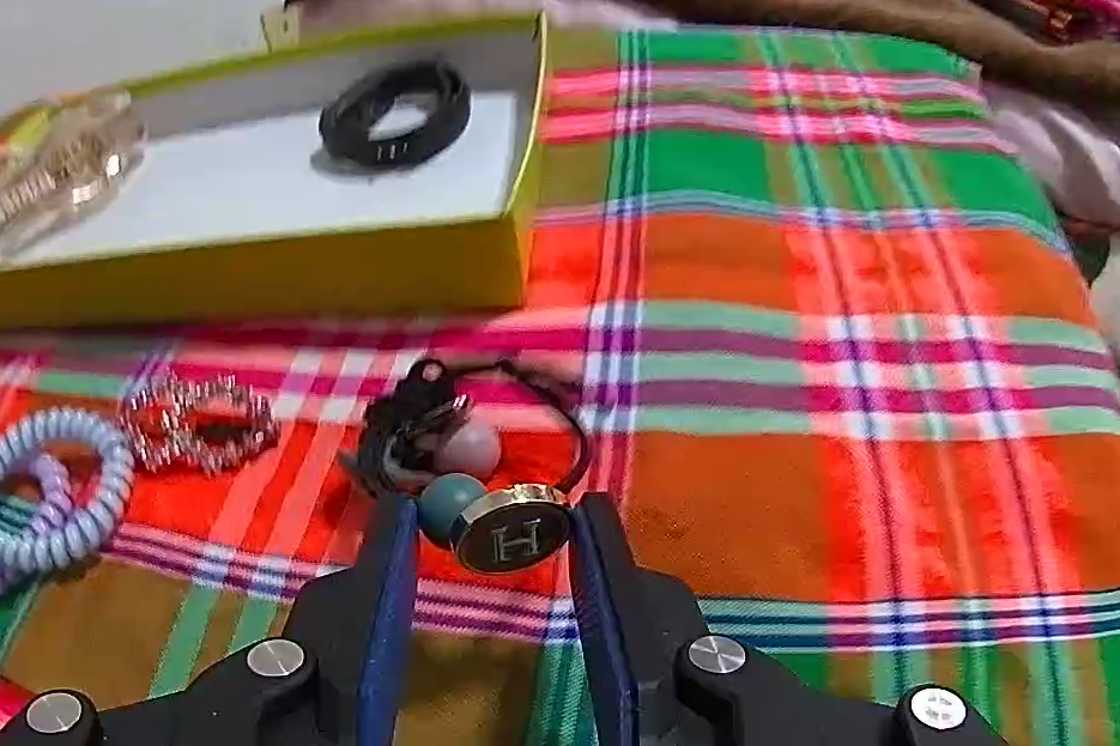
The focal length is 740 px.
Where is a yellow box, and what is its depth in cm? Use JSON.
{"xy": [203, 244], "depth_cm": 20.3}
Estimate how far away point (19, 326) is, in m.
0.244
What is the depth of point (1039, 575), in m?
0.119
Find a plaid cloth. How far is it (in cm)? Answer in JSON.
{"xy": [815, 303], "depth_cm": 19.0}
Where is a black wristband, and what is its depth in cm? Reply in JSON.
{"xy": [349, 120], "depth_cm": 28.8}
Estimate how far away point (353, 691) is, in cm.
7.4
